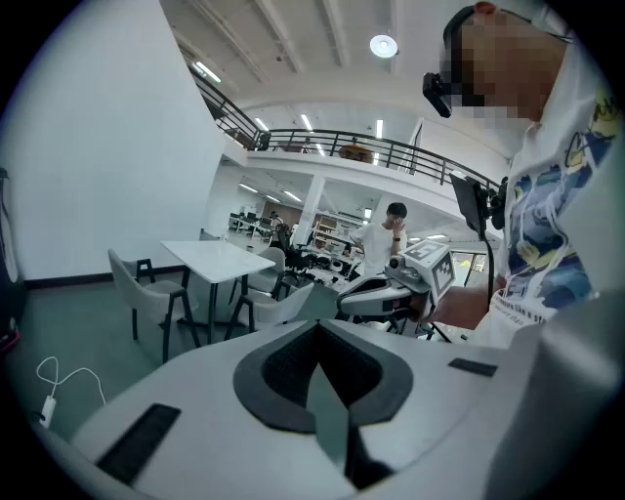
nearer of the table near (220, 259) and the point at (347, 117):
The table near (220, 259).
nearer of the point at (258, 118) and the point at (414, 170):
The point at (414, 170).
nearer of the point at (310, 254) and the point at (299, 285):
The point at (299, 285).
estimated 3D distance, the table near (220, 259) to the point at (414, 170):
405 cm.
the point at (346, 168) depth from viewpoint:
298 cm.
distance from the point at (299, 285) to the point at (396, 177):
304 cm.
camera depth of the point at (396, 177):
262 cm.
